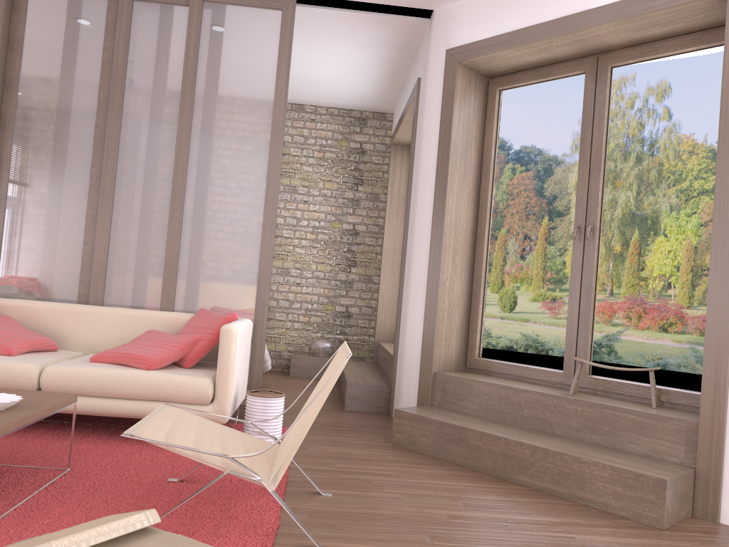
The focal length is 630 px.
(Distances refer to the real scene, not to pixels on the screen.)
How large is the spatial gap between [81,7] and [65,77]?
0.55 m

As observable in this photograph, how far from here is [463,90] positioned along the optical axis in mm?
4715

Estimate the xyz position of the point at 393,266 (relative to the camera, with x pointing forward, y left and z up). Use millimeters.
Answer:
(7250, -331, 78)

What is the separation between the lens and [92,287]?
4.73 metres

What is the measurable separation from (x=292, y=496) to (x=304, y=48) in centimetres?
428

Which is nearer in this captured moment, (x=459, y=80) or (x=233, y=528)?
(x=233, y=528)

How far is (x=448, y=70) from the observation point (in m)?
4.70

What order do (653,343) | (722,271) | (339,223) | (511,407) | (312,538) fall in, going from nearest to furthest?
1. (312,538)
2. (722,271)
3. (653,343)
4. (511,407)
5. (339,223)

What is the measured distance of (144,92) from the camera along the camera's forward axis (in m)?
4.81

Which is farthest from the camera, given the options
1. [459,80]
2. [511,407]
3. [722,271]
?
[459,80]

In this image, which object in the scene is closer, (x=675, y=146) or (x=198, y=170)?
(x=675, y=146)

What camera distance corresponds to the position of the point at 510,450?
363 centimetres

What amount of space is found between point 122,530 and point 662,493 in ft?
8.41

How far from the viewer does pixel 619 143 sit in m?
4.12

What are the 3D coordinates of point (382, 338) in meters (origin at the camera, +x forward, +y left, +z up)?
(7.22, -0.21, -0.74)

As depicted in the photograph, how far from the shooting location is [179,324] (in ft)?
14.7

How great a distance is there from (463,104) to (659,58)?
134cm

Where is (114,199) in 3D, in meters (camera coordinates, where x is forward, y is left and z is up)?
(4.77, 1.89, 0.56)

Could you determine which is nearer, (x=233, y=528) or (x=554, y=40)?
(x=233, y=528)

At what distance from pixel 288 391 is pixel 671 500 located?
380cm

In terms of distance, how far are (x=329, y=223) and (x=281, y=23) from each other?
123 inches

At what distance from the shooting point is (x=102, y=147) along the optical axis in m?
4.80

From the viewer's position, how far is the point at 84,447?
11.5ft
